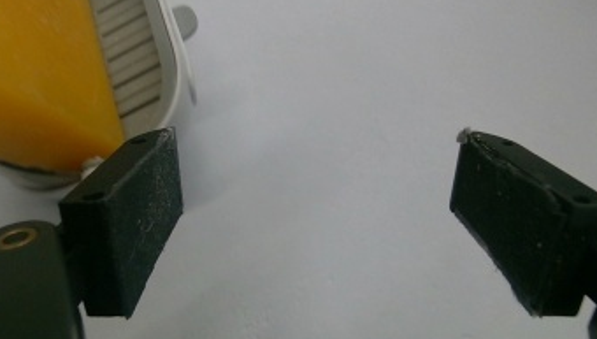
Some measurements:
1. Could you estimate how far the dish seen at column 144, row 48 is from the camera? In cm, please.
I'd estimate 18cm.
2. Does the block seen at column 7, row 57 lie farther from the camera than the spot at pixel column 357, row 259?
no
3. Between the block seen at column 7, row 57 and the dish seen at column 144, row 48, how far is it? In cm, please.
My estimate is 8cm.
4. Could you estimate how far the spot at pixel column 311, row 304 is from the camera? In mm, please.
It's roughly 181mm from the lens.
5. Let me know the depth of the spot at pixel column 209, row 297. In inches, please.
7in or so.
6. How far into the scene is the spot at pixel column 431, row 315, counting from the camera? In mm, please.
I'd estimate 191mm.
